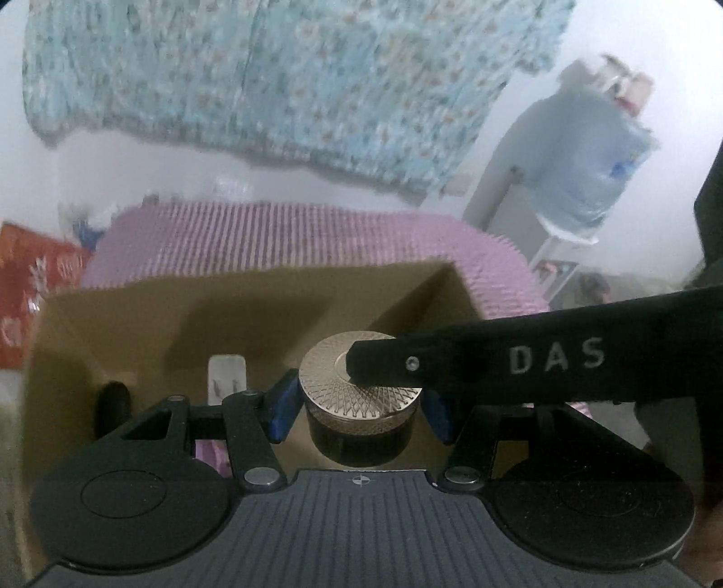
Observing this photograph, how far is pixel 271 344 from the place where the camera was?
0.270 meters

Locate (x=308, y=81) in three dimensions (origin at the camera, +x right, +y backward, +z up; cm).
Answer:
(-11.9, -63.9, 48.1)

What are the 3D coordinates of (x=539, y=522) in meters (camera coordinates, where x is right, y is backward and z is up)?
(0.031, -0.044, -0.038)

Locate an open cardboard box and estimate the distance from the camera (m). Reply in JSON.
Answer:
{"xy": [135, 325], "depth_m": 0.206}

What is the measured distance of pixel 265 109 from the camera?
2.209ft

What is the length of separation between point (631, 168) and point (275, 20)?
92.1 cm

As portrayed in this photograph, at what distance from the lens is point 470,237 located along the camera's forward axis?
458 mm

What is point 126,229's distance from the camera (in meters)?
0.345

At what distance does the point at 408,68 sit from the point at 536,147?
0.457 metres

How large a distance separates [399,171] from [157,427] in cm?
88.6

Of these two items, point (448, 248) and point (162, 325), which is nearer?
point (162, 325)

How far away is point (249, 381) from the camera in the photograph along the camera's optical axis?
271 mm

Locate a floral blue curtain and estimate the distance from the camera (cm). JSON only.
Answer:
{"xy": [272, 82], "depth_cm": 62.3}

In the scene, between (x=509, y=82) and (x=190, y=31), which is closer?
(x=190, y=31)

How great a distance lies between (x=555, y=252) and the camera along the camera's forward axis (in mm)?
863

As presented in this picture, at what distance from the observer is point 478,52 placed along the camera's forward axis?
0.616 m

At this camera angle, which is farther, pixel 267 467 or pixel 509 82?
pixel 509 82

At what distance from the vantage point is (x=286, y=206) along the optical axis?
428 millimetres

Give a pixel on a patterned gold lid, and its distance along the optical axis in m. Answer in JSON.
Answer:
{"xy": [360, 393], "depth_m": 0.124}

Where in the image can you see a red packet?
(32, 290)

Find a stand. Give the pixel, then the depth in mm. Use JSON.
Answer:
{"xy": [519, 219], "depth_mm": 911}

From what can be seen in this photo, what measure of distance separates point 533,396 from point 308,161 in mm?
856
